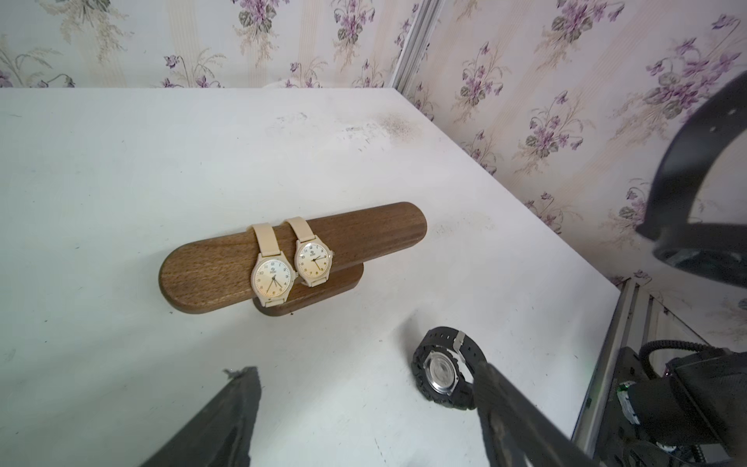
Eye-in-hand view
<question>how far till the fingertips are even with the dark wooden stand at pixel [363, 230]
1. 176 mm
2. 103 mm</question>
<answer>1</answer>
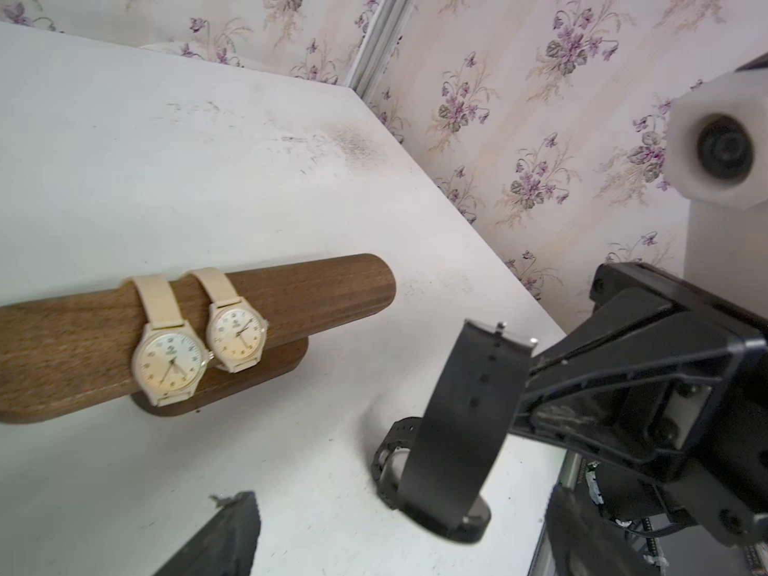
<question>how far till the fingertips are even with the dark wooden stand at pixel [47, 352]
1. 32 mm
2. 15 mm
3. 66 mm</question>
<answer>3</answer>
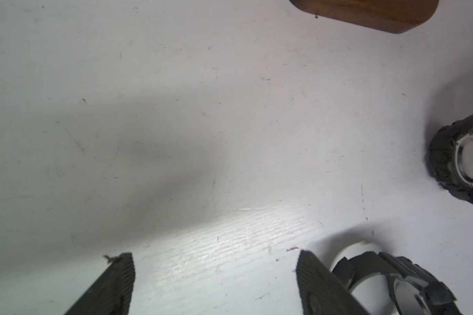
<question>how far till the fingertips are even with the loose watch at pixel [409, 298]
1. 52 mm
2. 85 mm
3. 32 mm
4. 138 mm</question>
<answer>3</answer>
